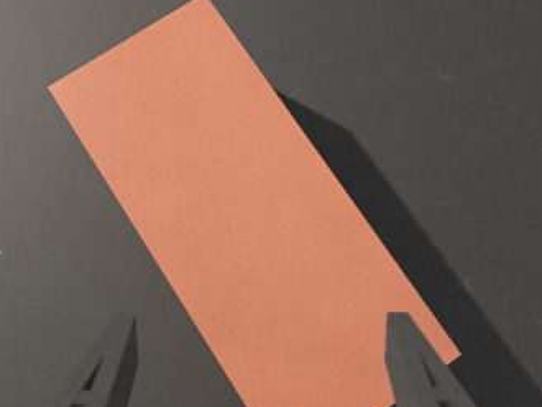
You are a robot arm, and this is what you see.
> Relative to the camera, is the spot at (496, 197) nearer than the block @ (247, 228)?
Nope.
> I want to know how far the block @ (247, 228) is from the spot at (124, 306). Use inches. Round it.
I'd say 2 inches.
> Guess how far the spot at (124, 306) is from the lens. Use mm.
It's roughly 204 millimetres from the lens.
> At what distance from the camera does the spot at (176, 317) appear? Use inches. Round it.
That's 8 inches.
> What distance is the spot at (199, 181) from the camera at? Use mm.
That's 167 millimetres.
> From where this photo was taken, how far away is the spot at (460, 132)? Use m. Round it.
The spot at (460, 132) sits about 0.21 metres away.
